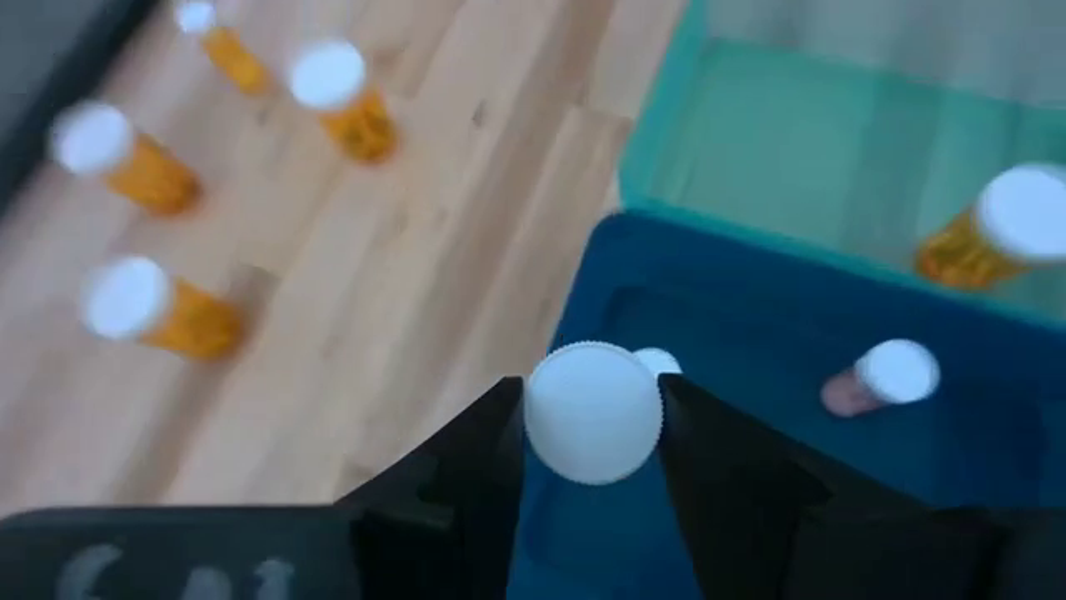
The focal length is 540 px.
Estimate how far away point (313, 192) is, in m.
0.356
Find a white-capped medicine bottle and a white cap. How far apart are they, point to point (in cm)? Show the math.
White-capped medicine bottle: pixel (593, 414), depth ~ 9.3 cm
White cap: pixel (550, 437), depth ~ 9.3 cm
Gap across the image ~ 0.8 cm
Depth gap = 9.3 - 9.3 = 0.0 cm
Total distance = sqrt(gap across the image**2 + depth gap**2) = sqrt(0.8**2 + 0.0**2) = 0.8 cm
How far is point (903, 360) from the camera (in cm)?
22.2
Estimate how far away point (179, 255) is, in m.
0.352
